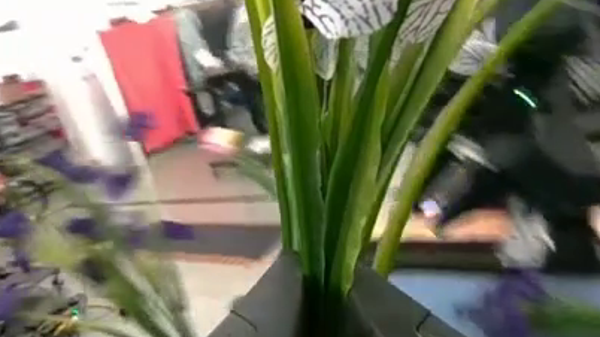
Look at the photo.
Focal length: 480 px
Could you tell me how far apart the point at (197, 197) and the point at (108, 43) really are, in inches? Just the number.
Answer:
88.5
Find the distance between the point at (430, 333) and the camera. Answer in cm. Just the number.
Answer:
6.8
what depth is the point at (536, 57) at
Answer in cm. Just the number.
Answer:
40.7
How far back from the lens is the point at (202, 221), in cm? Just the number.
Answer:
367.6
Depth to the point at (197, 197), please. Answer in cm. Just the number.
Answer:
428.0
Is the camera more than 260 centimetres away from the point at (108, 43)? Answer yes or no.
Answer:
yes
